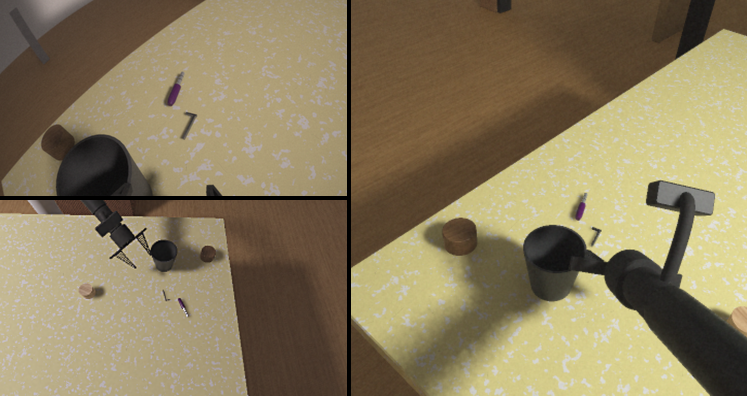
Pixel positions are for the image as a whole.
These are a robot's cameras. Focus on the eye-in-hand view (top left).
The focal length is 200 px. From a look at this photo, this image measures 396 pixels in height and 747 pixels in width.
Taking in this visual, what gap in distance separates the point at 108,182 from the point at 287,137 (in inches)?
8.53

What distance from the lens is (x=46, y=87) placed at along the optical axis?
185.4 cm

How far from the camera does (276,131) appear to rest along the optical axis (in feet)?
0.68

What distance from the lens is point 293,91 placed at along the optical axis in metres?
0.23

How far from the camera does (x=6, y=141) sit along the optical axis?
147.3cm

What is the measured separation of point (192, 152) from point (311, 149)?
0.461 ft

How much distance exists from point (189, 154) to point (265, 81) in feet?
0.49

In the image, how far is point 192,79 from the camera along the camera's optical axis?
30.3 centimetres

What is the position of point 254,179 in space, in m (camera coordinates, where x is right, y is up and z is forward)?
(0.083, -0.087, 0.180)

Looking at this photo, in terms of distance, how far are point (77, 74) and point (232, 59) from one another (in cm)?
184.2

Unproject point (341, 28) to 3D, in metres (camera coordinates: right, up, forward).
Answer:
(0.361, 0.150, 0.290)

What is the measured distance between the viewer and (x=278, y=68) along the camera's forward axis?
0.27 metres

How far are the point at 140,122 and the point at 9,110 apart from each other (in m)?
2.53

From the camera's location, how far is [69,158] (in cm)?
16.9

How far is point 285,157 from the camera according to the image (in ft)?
0.60

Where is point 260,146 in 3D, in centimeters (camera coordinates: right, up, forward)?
(9.8, -5.6, 20.3)

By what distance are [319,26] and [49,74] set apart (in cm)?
252.3

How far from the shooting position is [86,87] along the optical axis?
5.259ft
